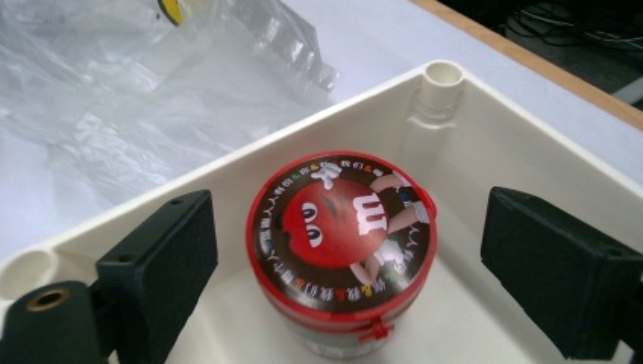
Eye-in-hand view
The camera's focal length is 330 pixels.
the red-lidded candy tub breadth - 6.4 centimeters
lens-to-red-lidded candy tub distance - 10.7 centimeters
